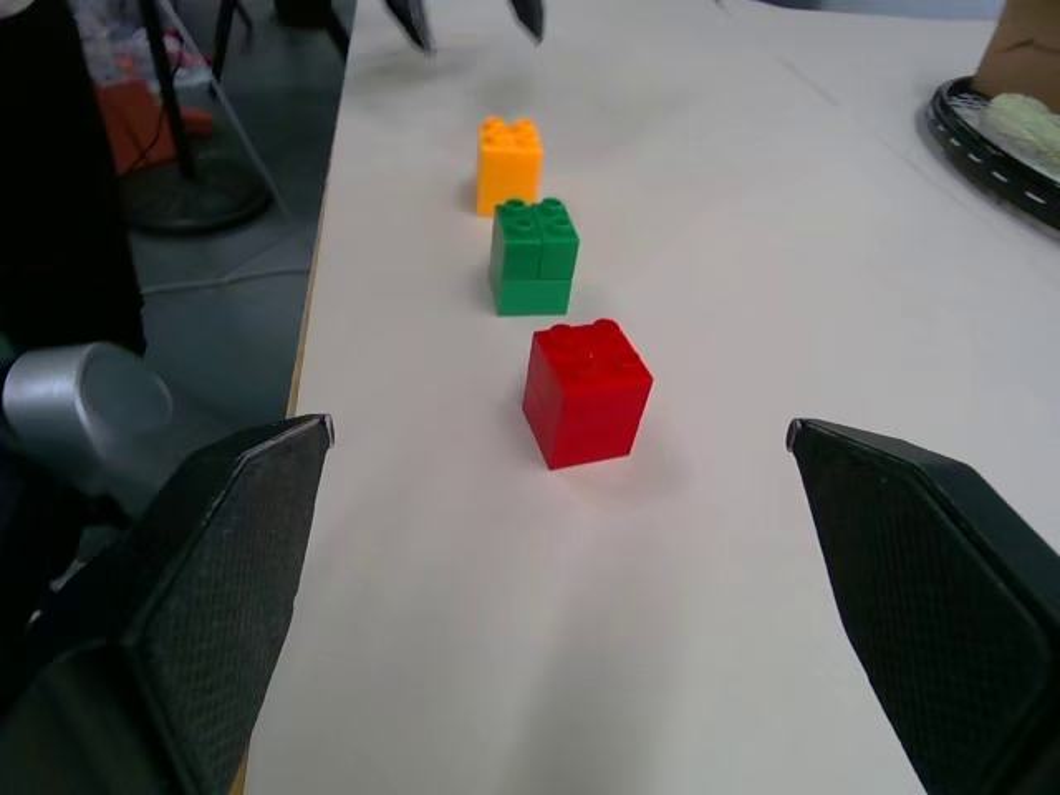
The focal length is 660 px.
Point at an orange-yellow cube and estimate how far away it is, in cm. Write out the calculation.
Position in the image: (509, 148)
Opposite edges: (477, 167), (540, 167)
Span in pixels = 540 - 477 = 63 px
True span ≈ 3.0 cm
Depth = focal length × true span / span in pixels = 660 × 3.0 / 63 = 31.4 cm
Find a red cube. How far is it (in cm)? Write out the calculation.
Position in the image: (587, 380)
Opposite edges: (575, 327), (600, 458)
Span in pixels = √((600 - 575)² + (458 - 327)²) = 133 px
True span ≈ 4.4 cm
Depth = focal length × true span / span in pixels = 660 × 4.4 / 133 = 21.8 cm
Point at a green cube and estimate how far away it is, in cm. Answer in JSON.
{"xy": [554, 222], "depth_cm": 26.2}
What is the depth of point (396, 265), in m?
0.295
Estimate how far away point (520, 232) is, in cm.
25.6
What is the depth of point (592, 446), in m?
0.215
